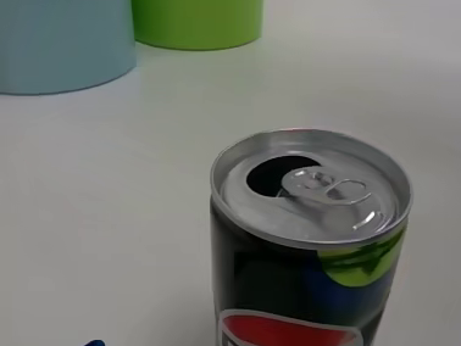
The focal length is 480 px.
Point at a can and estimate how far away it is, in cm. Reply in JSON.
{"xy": [307, 293], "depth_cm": 11.6}
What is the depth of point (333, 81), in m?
0.44
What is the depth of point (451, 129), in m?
0.38
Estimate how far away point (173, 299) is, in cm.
22.3
